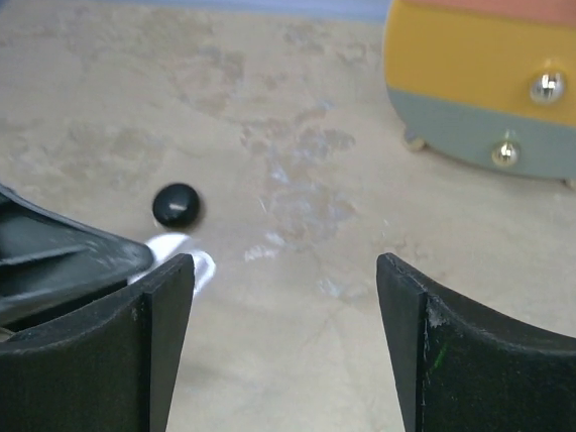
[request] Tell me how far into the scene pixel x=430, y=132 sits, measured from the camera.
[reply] The depth is 35.6 centimeters.
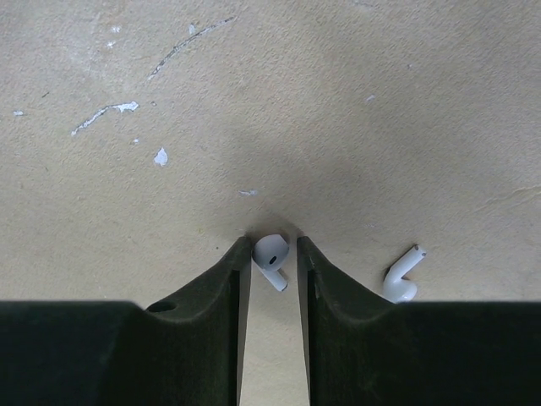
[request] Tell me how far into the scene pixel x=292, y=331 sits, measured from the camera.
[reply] The depth is 18.6 centimeters.
